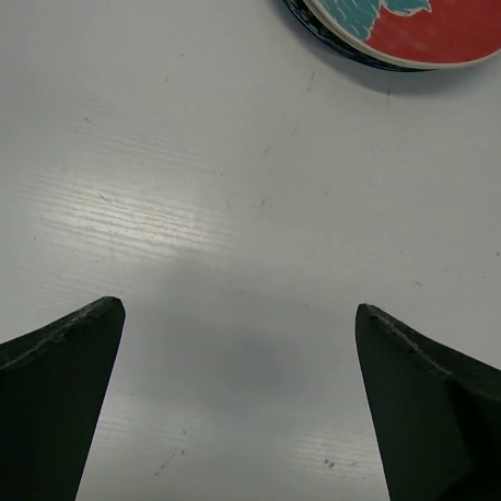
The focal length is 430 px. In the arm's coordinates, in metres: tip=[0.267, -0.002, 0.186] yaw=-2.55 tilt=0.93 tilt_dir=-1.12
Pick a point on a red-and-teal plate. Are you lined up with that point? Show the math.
Red-and-teal plate: at (412, 32)
Spot straight below the gripper: (205, 294)
Gap right in the picture: about 0.143 m
Gap up in the picture: about 0.188 m
Picture right, in the arm's axes = (cos(yaw), sin(yaw)) = (cos(-2.55), sin(-2.55)) = (-0.830, -0.558)
Picture up, in the arm's axes = (-sin(yaw), cos(yaw)) = (0.558, -0.830)
Move = gap right * picture right + gap up * picture up = 0.143 * (-0.830, -0.558) + 0.188 * (0.558, -0.830) = (-0.014, -0.236) m
Target = tip + move = (0.267, -0.002) + (-0.014, -0.236) = (0.253, -0.238) m
Distance to move = sqrt((-0.014)^2 + (-0.236)^2) = 0.236 m
Lined up (within 0.02 m)? 0.236 >= 0.02, so no
